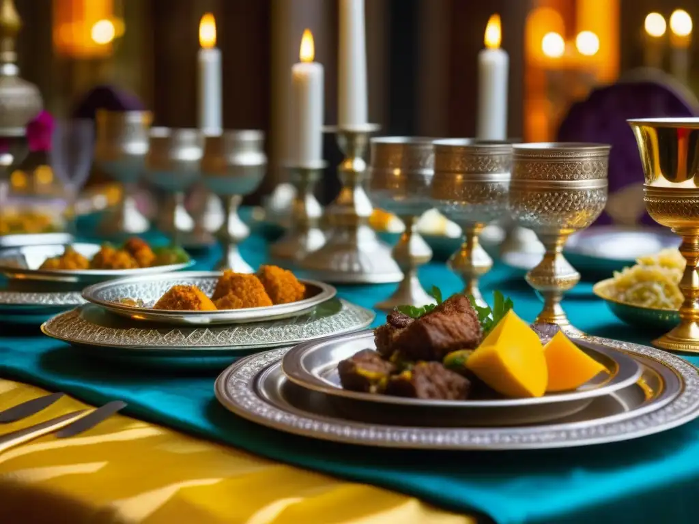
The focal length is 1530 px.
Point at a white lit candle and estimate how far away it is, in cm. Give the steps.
Location: (307, 105)
Opposite edges: (307, 29), (308, 165)
Size in the image = sqrt((308 - 307)^2 + (165 - 29)^2) = 136 px
True size: about 14.9 cm
Distance from the camera = focal length * true size / size in the image = 1530 * 14.9 / 136 = 167.6 cm
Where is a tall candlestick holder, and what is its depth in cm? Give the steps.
Location: (351, 224)
Opposite edges: (351, 283), (353, 126)
Size in the image = sqrt((353 - 351)^2 + (283 - 126)^2) = 157 px
True size: about 16.3 cm
Distance from the camera = focal length * true size / size in the image = 1530 * 16.3 / 157 = 158.8 cm
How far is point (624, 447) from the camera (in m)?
0.940
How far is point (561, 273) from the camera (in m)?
1.258
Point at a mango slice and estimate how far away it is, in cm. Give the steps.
Location: (511, 359)
Opposite edges: (495, 326), (531, 396)
Size in the image = sqrt((531 - 495)^2 + (396 - 326)^2) = 79 px
True size: about 4.9 cm
Distance from the camera = focal length * true size / size in the image = 1530 * 4.9 / 79 = 94.9 cm
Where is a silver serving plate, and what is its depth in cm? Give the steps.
Location: (469, 412)
Opposite edges: (284, 373), (634, 381)
Size in the image = sqrt((634 - 284)^2 + (381 - 373)^2) = 350 px
True size: about 21.9 cm
Distance from the camera = focal length * true size / size in the image = 1530 * 21.9 / 350 = 95.7 cm
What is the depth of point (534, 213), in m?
1.215
